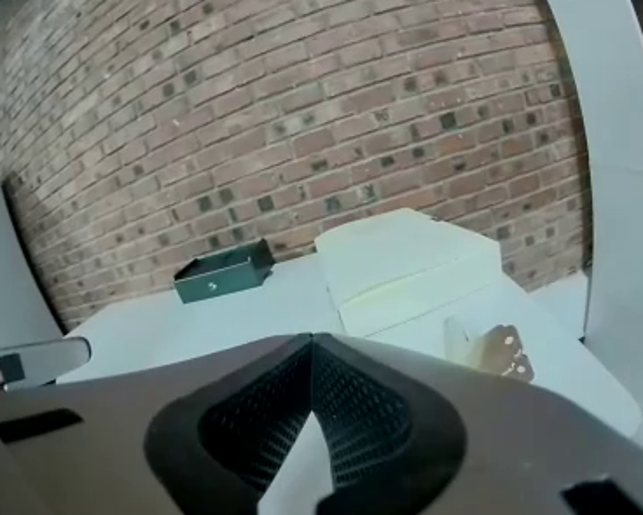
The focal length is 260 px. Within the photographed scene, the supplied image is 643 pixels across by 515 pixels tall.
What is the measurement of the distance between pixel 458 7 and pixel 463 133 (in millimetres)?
355

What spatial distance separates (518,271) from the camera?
0.747m

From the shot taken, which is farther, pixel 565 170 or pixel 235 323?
pixel 565 170

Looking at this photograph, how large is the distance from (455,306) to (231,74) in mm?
730

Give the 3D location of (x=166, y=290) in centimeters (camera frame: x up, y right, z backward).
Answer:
(-12.8, -52.1, -84.1)

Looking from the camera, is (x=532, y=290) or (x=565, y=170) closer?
(x=565, y=170)

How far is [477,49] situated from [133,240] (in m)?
1.203

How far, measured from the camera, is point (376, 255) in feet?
1.398

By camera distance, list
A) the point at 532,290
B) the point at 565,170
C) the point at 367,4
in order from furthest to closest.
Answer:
the point at 532,290 > the point at 565,170 > the point at 367,4

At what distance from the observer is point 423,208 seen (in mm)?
688

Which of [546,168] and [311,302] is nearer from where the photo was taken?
[311,302]

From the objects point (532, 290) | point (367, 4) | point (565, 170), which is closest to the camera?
point (367, 4)

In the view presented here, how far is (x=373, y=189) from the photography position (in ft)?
2.219

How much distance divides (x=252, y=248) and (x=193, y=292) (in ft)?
0.636

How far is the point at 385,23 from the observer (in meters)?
0.498

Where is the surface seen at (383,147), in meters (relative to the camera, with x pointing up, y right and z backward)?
(0.279, 0.163, -0.631)

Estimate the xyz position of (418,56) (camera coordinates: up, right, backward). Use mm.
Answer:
(501, 255, -528)

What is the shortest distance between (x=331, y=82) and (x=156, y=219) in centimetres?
66.5

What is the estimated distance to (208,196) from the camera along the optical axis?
71.1 centimetres

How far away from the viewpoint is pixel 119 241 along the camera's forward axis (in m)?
0.796

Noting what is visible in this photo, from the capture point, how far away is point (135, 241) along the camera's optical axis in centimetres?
79.0

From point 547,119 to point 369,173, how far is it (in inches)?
22.32

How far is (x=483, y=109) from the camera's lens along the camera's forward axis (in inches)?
22.40
